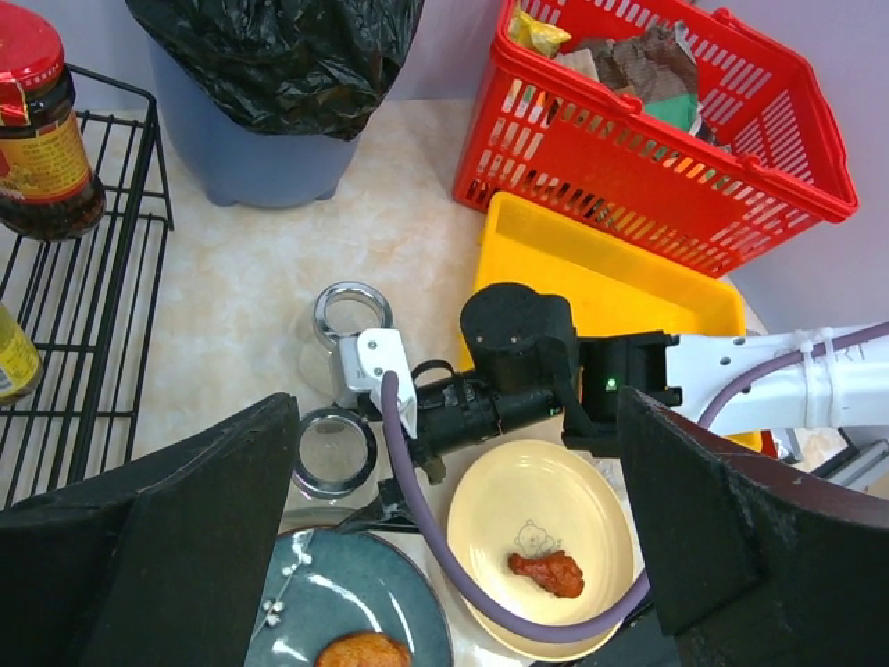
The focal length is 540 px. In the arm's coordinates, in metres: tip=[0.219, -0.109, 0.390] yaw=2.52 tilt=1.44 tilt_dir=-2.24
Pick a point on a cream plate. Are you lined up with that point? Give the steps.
Cream plate: pixel (532, 500)
Going straight down, the gripper lands at: (311, 584)
Gap right in the image: about 0.210 m
Gap up in the image: about 0.090 m
Image right, in the arm's axes = (cos(yaw), sin(yaw)) = (cos(2.52), sin(2.52)) = (-0.813, 0.582)
Image up, in the arm's axes = (-sin(yaw), cos(yaw)) = (-0.582, -0.813)
Move = gap right * image right + gap up * image up = 0.210 * (-0.813, 0.582) + 0.090 * (-0.582, -0.813) = (-0.223, 0.049) m
New position = tip + move = (0.219, -0.109) + (-0.223, 0.049) = (-0.004, -0.060) m
Distance to move = sqrt((-0.223)^2 + 0.049^2) = 0.228 m
Lined up (within 0.02 m)? 0.228 >= 0.02, so no
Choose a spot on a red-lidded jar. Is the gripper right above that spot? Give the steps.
Red-lidded jar: pixel (50, 188)
Going straight down, the gripper lands at: (311, 584)
Gap right in the image: about -0.207 m
Gap up in the image: about 0.188 m
Image right, in the arm's axes = (cos(yaw), sin(yaw)) = (cos(2.52), sin(2.52)) = (-0.813, 0.582)
Image up, in the arm's axes = (-sin(yaw), cos(yaw)) = (-0.582, -0.813)
Move = gap right * image right + gap up * image up = -0.207 * (-0.813, 0.582) + 0.188 * (-0.582, -0.813) = (0.059, -0.273) m
New position = tip + move = (0.219, -0.109) + (0.059, -0.273) = (0.278, -0.382) m
Distance to move = sqrt(0.059^2 + (-0.273)^2) = 0.279 m
Lined up (within 0.02 m)? 0.279 >= 0.02, so no
